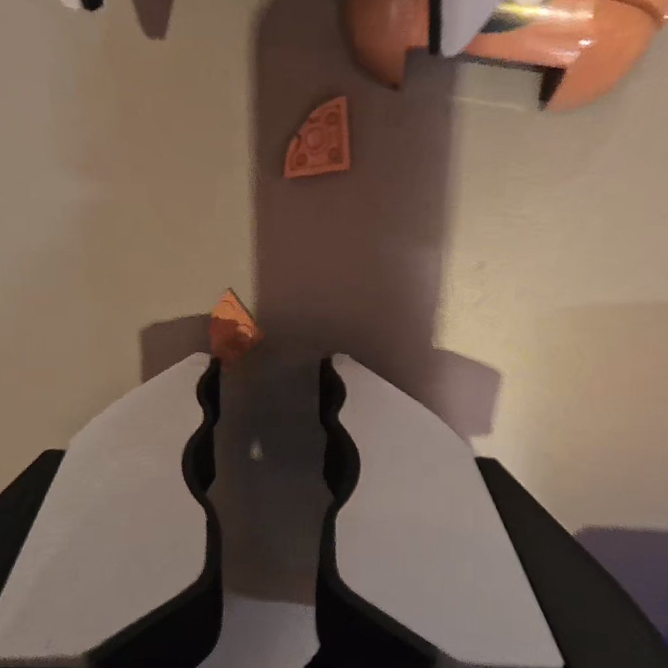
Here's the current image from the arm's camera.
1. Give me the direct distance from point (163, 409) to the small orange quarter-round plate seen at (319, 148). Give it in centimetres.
A straight line from point (163, 409) to the small orange quarter-round plate seen at (319, 148) would be 7.5 cm long.
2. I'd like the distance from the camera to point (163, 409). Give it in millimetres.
Measured from the camera, point (163, 409) is 101 mm away.
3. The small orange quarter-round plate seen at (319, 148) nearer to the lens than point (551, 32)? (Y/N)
N.
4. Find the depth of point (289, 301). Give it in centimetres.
The camera is separated from point (289, 301) by 14.9 cm.
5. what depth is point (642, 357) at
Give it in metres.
Looking through the camera, point (642, 357) is about 0.142 m away.
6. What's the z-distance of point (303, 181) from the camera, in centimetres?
Seen from the camera, point (303, 181) lies at a depth of 14.4 cm.
